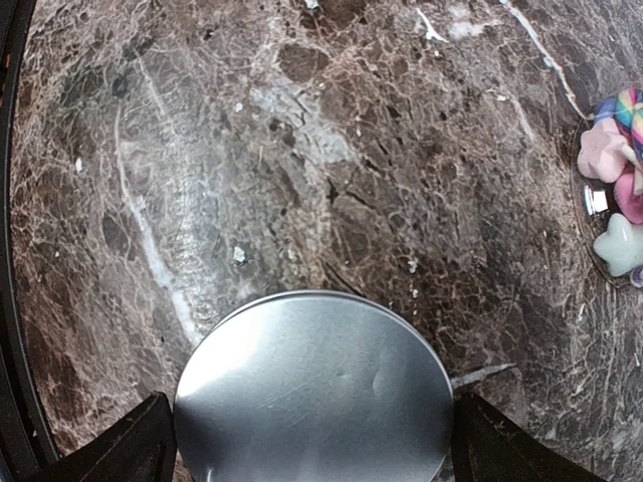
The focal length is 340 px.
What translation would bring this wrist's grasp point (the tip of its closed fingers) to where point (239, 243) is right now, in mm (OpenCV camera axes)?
(-22, -51, 9)

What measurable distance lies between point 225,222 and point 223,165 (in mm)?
18

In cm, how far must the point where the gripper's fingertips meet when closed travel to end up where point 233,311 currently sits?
4.0

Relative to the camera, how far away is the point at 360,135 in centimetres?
10.4

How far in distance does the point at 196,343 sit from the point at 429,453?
0.263 ft

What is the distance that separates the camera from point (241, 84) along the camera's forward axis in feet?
0.35

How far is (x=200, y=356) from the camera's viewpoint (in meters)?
0.09

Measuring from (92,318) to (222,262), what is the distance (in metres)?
0.05

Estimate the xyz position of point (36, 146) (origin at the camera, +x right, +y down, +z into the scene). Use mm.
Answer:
(-112, -39, 106)

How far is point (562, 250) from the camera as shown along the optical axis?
4.01 inches

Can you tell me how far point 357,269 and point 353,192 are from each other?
2.3 cm

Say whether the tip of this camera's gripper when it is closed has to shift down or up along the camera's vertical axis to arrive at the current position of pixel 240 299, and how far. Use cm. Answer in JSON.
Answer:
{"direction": "up", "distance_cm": 3.4}

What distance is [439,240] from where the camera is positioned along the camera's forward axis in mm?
102

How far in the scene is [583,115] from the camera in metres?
0.10

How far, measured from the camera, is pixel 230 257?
0.10 meters

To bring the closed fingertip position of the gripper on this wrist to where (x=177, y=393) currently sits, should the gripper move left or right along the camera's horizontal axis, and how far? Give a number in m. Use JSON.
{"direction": "left", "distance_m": 0.040}

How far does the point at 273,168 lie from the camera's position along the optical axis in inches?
4.10

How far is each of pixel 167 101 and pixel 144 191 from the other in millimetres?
32

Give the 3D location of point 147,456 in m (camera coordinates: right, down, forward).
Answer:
(-0.043, 0.057, 0.071)

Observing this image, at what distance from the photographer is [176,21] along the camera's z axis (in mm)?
108

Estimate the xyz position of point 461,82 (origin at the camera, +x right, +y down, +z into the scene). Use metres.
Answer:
(0.053, -0.056, 0.105)

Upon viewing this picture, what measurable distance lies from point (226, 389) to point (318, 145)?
77mm
